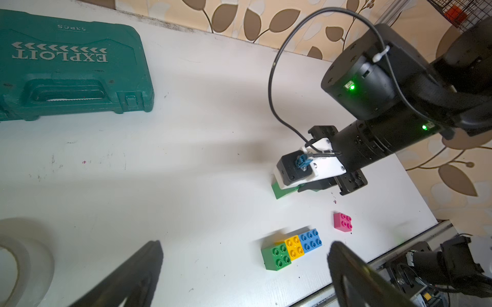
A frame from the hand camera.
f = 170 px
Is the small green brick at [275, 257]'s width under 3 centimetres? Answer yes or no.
No.
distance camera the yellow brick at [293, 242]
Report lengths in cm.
Roughly 30.3 centimetres from the viewpoint.
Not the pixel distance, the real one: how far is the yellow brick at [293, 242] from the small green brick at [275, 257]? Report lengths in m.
It comes to 0.041 metres.
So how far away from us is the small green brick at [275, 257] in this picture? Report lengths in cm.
About 28.3 centimetres.
